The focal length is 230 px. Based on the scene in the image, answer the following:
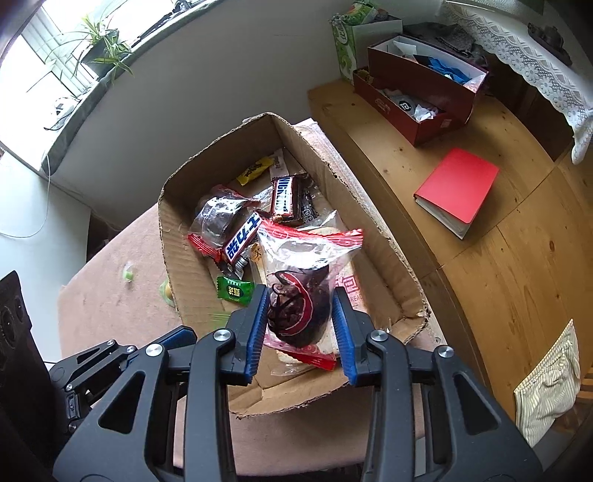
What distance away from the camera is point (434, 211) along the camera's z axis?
441 mm

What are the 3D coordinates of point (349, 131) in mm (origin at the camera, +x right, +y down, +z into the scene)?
(146, -292, 590)

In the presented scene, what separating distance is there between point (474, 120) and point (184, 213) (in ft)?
2.694

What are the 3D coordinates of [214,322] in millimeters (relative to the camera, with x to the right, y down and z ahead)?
(-82, 86, 201)

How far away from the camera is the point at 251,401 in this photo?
15.5cm

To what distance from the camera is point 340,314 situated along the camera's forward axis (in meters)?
0.095

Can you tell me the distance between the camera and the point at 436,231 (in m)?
0.438

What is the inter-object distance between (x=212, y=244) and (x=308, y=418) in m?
0.206

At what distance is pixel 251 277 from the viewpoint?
230mm

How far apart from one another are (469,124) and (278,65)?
0.627 metres

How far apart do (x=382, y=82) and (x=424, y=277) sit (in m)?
0.542

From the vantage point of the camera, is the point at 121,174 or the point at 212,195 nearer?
the point at 212,195

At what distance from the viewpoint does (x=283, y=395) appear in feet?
0.514

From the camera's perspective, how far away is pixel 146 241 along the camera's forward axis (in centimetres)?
30.2

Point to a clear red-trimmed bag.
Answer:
[300, 293]

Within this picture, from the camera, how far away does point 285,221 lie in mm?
208

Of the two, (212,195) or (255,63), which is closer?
(212,195)

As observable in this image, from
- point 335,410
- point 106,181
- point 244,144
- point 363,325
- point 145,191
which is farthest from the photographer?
point 145,191
